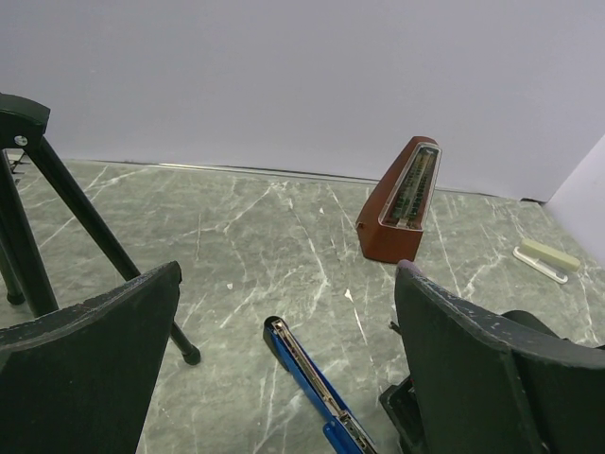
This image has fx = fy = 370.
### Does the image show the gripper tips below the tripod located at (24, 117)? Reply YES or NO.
YES

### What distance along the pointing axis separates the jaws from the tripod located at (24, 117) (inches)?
About 3.4 in

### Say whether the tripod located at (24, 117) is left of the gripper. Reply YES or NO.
YES

